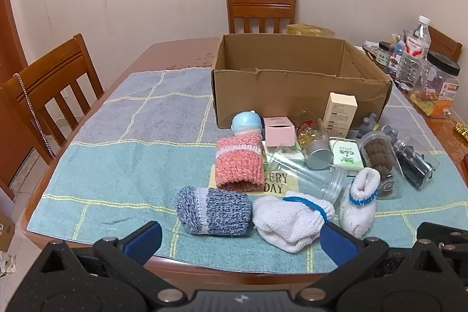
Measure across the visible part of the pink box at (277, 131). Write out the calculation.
Physical size ≈ 3.8 cm
Edges: (265, 132), (294, 131)
Size in the image = √((294 − 265)² + (132 − 131)²) = 29 px
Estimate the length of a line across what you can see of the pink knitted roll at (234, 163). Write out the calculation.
Physical size ≈ 6.0 cm
Edges: (215, 165), (262, 161)
Size in the image = √((262 − 215)² + (165 − 161)²) = 47 px
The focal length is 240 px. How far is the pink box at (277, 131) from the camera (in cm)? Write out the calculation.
Distance from the camera = focal length × physical size ÷ size in the image = 240 × 3.8 ÷ 29 = 31.4 cm
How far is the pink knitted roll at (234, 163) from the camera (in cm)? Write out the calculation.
Distance from the camera = focal length × physical size ÷ size in the image = 240 × 6.0 ÷ 47 = 30.6 cm
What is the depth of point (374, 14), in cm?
110.3
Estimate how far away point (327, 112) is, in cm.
34.7
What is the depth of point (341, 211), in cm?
24.8
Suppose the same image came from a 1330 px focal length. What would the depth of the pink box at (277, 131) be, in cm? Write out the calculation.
Distance from the camera = focal length × physical size ÷ size in the image = 1330 × 3.8 ÷ 29 = 174.3 cm
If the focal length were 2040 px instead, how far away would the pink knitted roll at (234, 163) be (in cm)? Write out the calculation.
Distance from the camera = focal length × physical size ÷ size in the image = 2040 × 6.0 ÷ 47 = 260.4 cm
